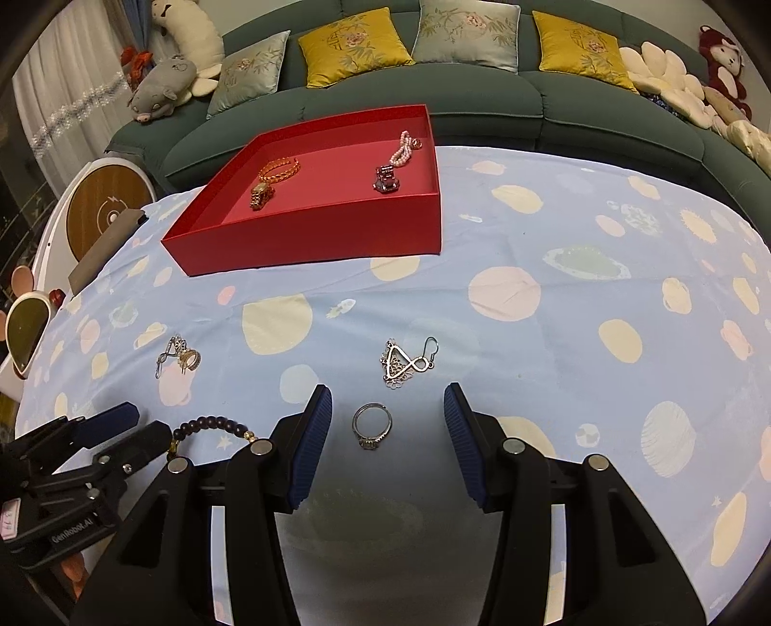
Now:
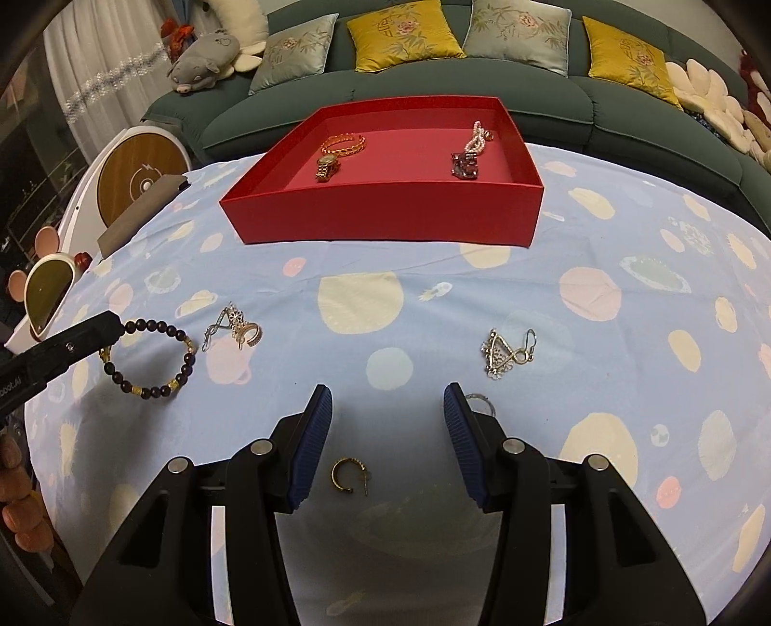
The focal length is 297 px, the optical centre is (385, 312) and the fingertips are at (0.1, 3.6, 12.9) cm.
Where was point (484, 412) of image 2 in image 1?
[382, 421]
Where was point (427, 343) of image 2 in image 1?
[332, 357]
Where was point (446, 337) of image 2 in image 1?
[348, 351]
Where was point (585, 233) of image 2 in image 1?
[504, 231]
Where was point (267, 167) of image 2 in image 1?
[205, 201]
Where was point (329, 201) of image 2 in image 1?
[259, 230]
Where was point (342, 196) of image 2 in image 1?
[270, 224]
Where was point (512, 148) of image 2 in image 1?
[431, 155]
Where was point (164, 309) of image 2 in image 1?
[125, 342]
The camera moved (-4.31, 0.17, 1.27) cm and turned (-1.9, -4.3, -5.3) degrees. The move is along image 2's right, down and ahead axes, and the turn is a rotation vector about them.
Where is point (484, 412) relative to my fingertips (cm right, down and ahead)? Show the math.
Same point in image 1: (382, 421)
Lens distortion: too large to triangulate
Depth ≈ 13.1 cm
Right of the camera ≈ 4.7 cm
Down from the camera ≈ 4.8 cm
From the fingertips = (right, down, depth) - fingertips = (4.7, 4.8, 13.1) - (0.1, 3.6, 12.9) = (4.6, 1.2, 0.2) cm
If I closed now, would that point be between the fingertips? maybe
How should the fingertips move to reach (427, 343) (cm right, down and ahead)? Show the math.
Same point in image 1: (332, 357)
Lens distortion: small
Corrected for the turn = (332, 357) rotated by (1.9, 4.3, 5.3) degrees = (351, 343)
Disparity in x = 351 - 427 = -76 px
Pixels from centre = 351 - 385 = -34 px
Depth = (focal length * move right - pixels from centre * move ahead) / disparity = (297 * (-4.31) - (-34) * 1.27) / (-76) = (-1280.07 - (-43.18)) / (-76) = -1236.89 / (-76) = 16.3 cm
Right of the camera = (x - centre x) * depth / focal length = (427 - 385) * 16.3 / 297 = 2.3 cm
Down from the camera = (y - centre y) * depth / focal length = (343 - 312) * 16.3 / 297 = 1.7 cm
From the fingertips = (right, down, depth) - fingertips = (2.3, 1.7, 16.3) - (0.1, 3.6, 12.9) = (2.2, -1.9, 3.4) cm
If I closed now, would that point be between the fingertips? no
